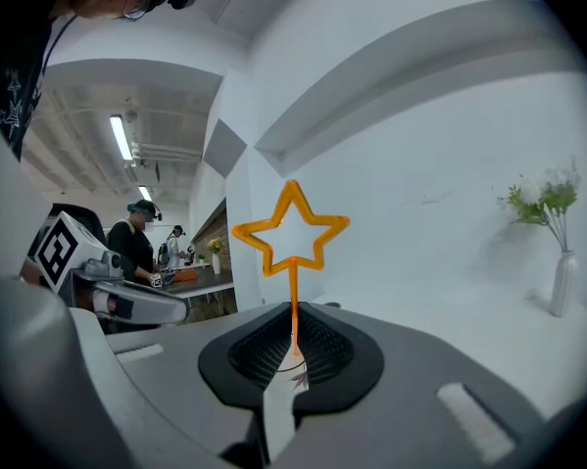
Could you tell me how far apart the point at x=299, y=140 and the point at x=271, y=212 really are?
373 millimetres
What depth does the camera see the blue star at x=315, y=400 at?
no blue star visible
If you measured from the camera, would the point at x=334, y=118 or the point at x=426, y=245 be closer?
the point at x=426, y=245
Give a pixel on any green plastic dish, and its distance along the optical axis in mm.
no green plastic dish in this image
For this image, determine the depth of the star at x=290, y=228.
720 millimetres
